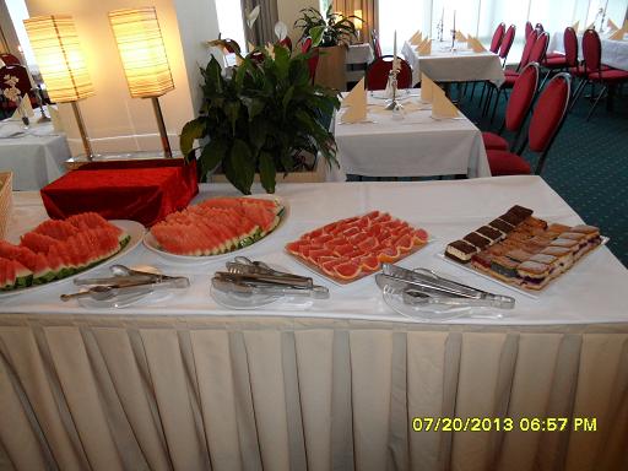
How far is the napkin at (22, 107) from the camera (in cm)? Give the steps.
Edges: (27, 95), (28, 119)
Physical size ≈ 16.9 cm
Size in pixels = √((28 − 27)² + (119 − 95)²) = 24 px
Focal length ≈ 440 px
Depth = focal length × physical size ÷ size in pixels = 440 × 16.9 ÷ 24 = 309.8 cm
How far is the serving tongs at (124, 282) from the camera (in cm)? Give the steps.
Edges: (60, 298), (187, 277)
Physical size ≈ 35.3 cm
Size in pixels = √((187 − 60)² + (298 − 277)²) = 129 px
Depth = focal length × physical size ÷ size in pixels = 440 × 35.3 ÷ 129 = 120.4 cm
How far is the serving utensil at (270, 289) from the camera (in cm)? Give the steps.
Edges: (211, 286), (329, 295)
Physical size ≈ 28.8 cm
Size in pixels = √((329 − 211)² + (295 − 286)²) = 118 px
Depth = focal length × physical size ÷ size in pixels = 440 × 28.8 ÷ 118 = 107.4 cm
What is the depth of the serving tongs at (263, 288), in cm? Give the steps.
Edges: (212, 286), (329, 295)
Physical size ≈ 28.6 cm
Size in pixels = √((329 − 212)² + (295 − 286)²) = 117 px
Depth = focal length × physical size ÷ size in pixels = 440 × 28.6 ÷ 117 = 107.6 cm
